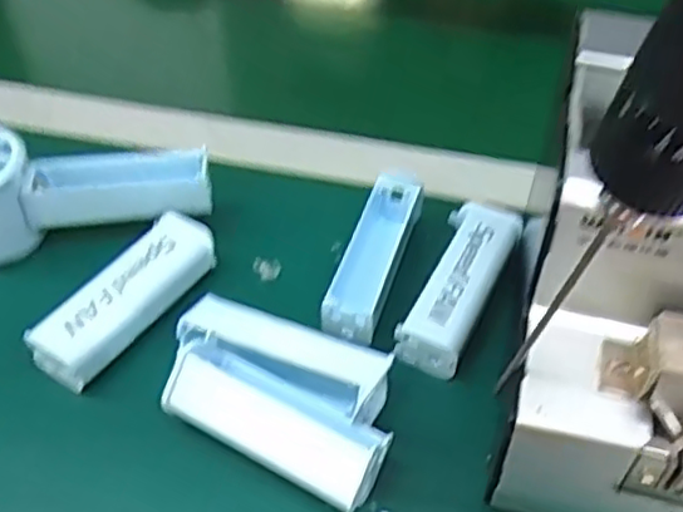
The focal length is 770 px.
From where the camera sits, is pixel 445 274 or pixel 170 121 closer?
pixel 445 274

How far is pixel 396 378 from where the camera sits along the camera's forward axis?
38.5cm

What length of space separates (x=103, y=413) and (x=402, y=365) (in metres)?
0.15

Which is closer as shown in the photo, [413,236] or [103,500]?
[103,500]

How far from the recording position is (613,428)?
279 mm

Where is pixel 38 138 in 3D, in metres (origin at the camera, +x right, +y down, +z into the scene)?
(-0.169, -0.065, 0.436)

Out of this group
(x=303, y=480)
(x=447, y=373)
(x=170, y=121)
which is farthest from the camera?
(x=170, y=121)

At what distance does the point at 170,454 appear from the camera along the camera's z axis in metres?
0.36

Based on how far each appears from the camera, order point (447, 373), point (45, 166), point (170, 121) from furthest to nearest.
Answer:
point (170, 121) > point (45, 166) > point (447, 373)

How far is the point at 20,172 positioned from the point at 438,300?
23.2 centimetres

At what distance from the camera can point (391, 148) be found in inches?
39.68

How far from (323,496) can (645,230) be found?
0.17 meters

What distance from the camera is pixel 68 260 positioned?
457 millimetres

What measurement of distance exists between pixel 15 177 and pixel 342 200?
0.18 m

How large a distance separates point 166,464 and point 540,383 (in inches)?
6.90

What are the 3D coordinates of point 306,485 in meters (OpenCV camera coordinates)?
(-0.015, 0.101, 0.339)

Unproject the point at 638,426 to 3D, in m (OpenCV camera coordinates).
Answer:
(0.109, 0.063, 0.280)

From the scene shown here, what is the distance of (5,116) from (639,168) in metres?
0.73

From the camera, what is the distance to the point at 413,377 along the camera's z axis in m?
0.39

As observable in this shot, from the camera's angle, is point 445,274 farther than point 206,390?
Yes

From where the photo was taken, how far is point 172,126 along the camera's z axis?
2.974 ft

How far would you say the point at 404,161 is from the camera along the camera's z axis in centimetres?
100.5

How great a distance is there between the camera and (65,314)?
0.38 meters
